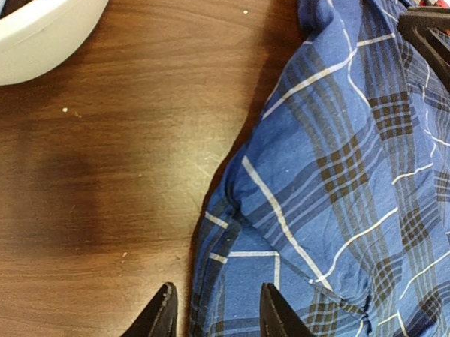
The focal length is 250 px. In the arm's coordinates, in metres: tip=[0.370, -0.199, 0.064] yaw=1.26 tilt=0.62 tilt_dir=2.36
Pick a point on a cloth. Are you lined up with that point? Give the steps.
Cloth: pixel (328, 209)
Where the gripper would land if lowered straight down: (196, 268)
Error right in the picture: about 0.088 m
Error up in the picture: about 0.030 m
Picture right, in the arm's axes = (cos(yaw), sin(yaw)) = (cos(1.26), sin(1.26)) = (0.306, 0.952)
Picture up, in the arm's axes = (-sin(yaw), cos(yaw)) = (-0.952, 0.306)
Move = error right * picture right + error up * picture up = 0.088 * (0.306, 0.952) + 0.030 * (-0.952, 0.306) = (-0.002, 0.093) m
Goal = tip + move = (0.370, -0.199) + (-0.002, 0.093) = (0.368, -0.106) m
Distance to move = sqrt((-0.002)^2 + 0.093^2) = 0.093 m
Lined up (within 0.02 m)? 0.093 >= 0.02, so no
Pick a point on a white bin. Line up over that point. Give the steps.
White bin: pixel (13, 51)
Where the gripper would land if lowered straight down: (196, 268)
Error right in the picture: about -0.088 m
Error up in the picture: about 0.094 m
Picture right, in the arm's axes = (cos(yaw), sin(yaw)) = (cos(1.26), sin(1.26)) = (0.306, 0.952)
Picture up, in the arm's axes = (-sin(yaw), cos(yaw)) = (-0.952, 0.306)
Move = error right * picture right + error up * picture up = -0.088 * (0.306, 0.952) + 0.094 * (-0.952, 0.306) = (-0.116, -0.055) m
Goal = tip + move = (0.370, -0.199) + (-0.116, -0.055) = (0.254, -0.254) m
Distance to move = sqrt((-0.116)^2 + (-0.055)^2) = 0.128 m
Lined up before moving (within 0.02 m)? 0.128 >= 0.02, so no
